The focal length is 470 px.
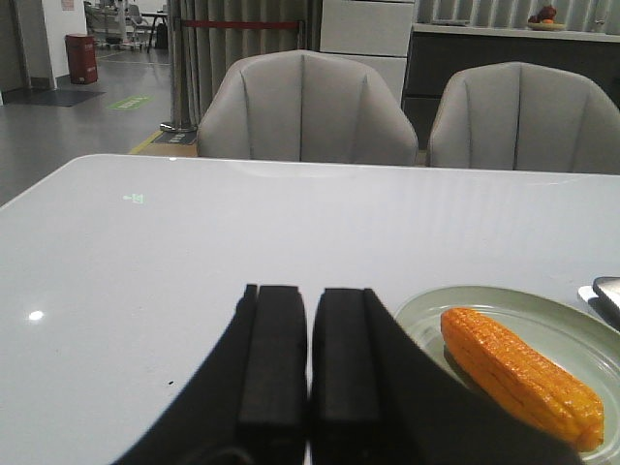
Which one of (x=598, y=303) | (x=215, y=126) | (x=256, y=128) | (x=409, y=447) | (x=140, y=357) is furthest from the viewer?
(x=256, y=128)

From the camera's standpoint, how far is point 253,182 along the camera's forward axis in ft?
2.479

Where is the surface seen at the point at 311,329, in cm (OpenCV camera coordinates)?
(0.1, 10.6, 42.5)

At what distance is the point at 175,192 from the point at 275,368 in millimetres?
650

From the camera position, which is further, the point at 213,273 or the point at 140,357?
the point at 213,273

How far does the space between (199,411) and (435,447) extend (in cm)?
3.4

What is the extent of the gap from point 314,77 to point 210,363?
1.094m

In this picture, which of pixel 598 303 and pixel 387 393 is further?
pixel 598 303

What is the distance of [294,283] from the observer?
1.608 ft

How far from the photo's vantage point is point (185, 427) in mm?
68

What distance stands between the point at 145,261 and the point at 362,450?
477 millimetres

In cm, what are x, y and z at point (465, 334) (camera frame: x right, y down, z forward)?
(11.6, 9.2, 35.7)

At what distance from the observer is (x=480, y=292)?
0.441 metres

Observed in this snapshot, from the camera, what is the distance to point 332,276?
50.5 centimetres

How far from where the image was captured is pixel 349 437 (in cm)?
7.8

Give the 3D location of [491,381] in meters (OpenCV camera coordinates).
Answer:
(0.123, 0.116, 0.327)

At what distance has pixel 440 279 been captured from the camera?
1.669 feet

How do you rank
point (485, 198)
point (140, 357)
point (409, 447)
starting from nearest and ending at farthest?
point (409, 447) < point (140, 357) < point (485, 198)

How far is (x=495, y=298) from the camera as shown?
43.9 cm

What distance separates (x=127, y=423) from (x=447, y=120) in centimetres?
94.6

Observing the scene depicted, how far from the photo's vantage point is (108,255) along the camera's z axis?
525 millimetres

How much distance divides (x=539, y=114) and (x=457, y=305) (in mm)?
881

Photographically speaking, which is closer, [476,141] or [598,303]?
[598,303]
